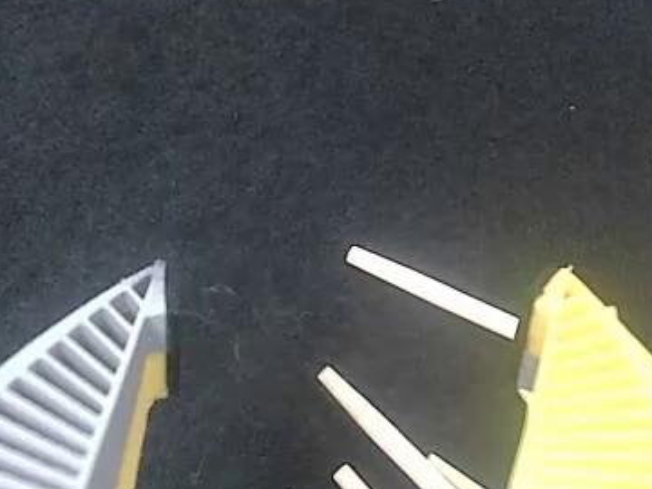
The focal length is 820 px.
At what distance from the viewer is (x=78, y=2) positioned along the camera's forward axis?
206 mm

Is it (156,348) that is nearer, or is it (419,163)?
(156,348)

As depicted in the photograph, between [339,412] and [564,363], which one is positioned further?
[339,412]

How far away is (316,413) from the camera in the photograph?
0.648 ft

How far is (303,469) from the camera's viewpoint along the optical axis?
0.194 metres

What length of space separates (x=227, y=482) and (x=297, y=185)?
73mm

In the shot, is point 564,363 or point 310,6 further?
point 310,6

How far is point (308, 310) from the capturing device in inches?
7.99

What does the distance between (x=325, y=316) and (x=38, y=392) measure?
0.110 metres

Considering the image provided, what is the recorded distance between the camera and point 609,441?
105 mm

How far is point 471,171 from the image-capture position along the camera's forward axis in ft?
0.734

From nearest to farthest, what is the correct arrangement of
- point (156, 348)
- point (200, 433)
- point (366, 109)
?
point (156, 348), point (200, 433), point (366, 109)

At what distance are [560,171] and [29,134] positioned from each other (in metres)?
0.141

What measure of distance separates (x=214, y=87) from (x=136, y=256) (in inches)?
1.93

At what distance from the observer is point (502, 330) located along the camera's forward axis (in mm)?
214

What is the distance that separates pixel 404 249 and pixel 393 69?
50 mm

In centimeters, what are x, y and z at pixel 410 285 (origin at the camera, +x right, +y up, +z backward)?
(2.1, -1.0, -21.1)

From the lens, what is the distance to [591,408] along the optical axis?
11.2cm

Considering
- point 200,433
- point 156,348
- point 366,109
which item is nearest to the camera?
point 156,348

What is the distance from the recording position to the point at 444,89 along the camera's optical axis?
0.748 feet

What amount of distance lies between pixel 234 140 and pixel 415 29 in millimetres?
63

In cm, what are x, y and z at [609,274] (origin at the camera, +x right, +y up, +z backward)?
(7.5, -0.7, -22.7)

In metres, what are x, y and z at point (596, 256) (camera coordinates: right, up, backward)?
(0.072, -0.003, -0.228)
